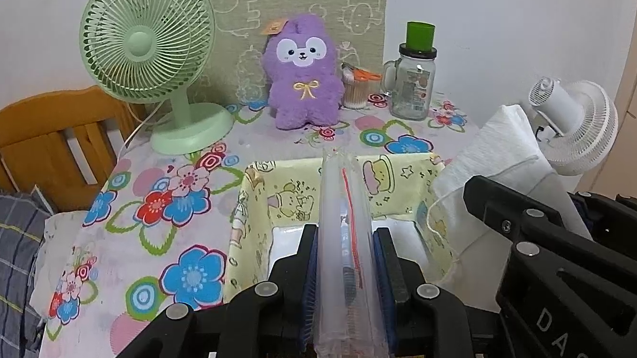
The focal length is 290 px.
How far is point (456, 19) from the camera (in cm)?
61.0
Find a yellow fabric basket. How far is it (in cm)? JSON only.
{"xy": [288, 195], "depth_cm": 29.9}
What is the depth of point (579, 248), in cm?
6.4
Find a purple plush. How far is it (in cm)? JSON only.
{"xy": [303, 78], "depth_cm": 50.2}
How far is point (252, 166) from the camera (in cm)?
27.7
